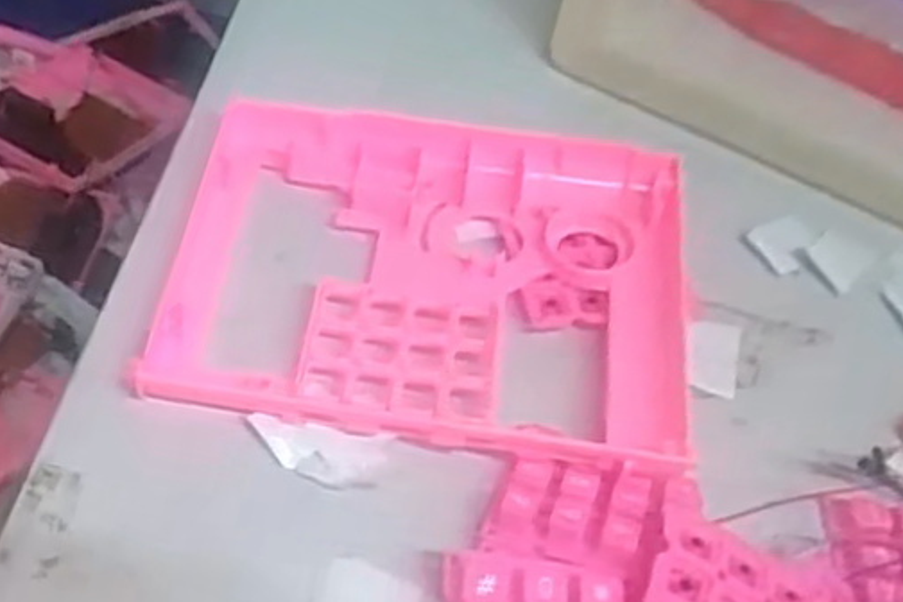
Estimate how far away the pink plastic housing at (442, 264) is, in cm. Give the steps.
Opposite edges: (172, 257), (686, 322)
Physical size: about 17.0 cm
Size in the image = sqrt((686 - 172)^2 + (322 - 257)^2) = 518 px
Focal length: about 1140 px
Distance from the camera = focal length * physical size / size in the image = 1140 * 17.0 / 518 = 37.4 cm
